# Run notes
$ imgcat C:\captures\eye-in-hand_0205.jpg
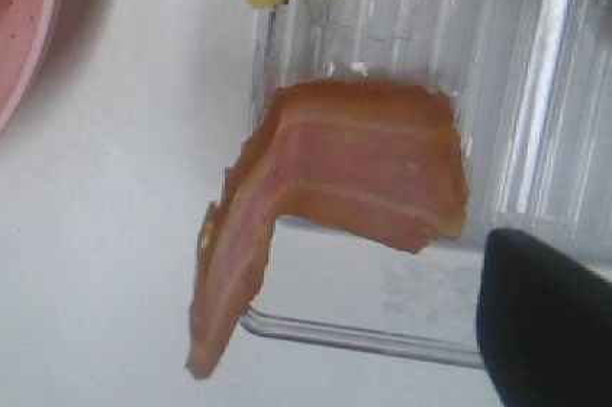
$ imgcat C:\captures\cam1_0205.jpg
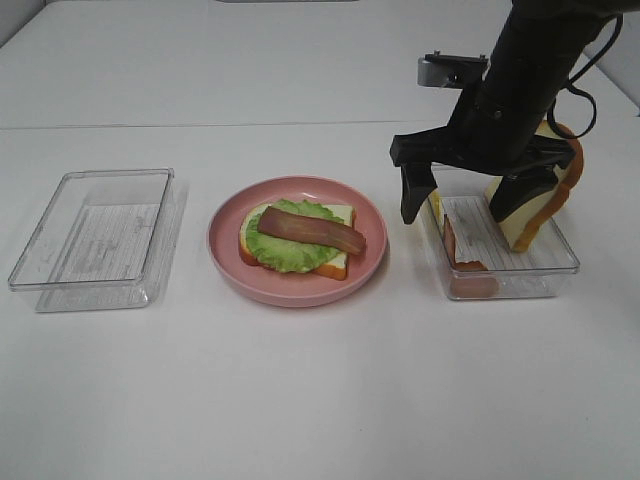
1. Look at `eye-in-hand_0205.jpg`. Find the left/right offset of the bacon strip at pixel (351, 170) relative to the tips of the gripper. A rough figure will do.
Right 0.04 metres.
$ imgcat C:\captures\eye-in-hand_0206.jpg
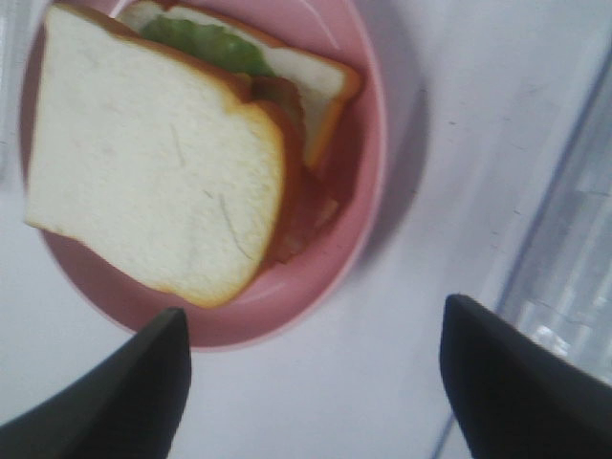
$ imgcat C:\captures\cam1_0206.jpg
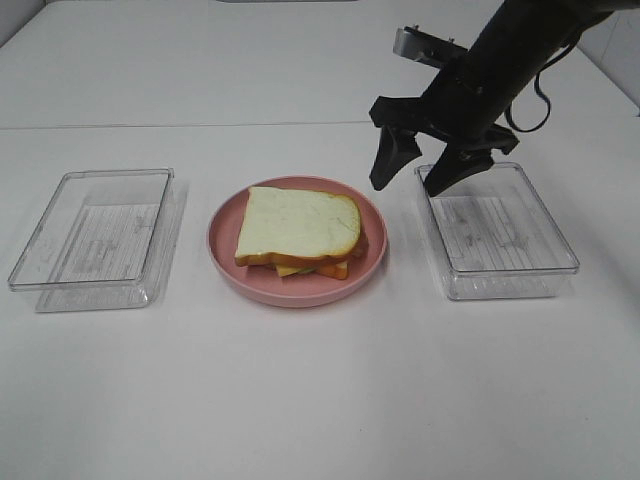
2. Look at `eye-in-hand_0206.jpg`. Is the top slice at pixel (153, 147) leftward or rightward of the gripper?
Left.
